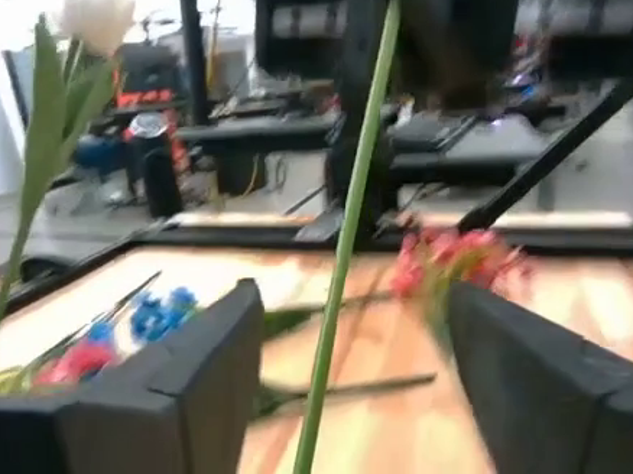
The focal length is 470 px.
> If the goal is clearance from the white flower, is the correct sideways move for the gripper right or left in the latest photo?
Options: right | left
right
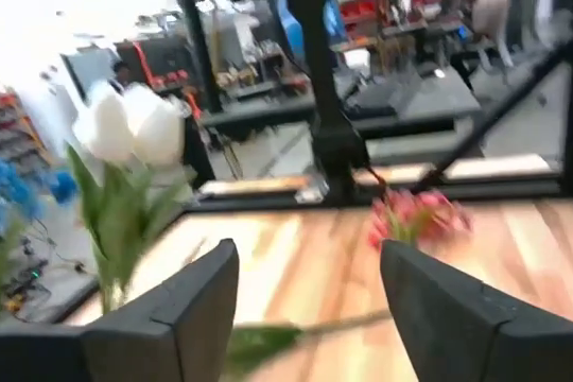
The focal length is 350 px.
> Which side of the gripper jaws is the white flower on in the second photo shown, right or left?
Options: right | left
left
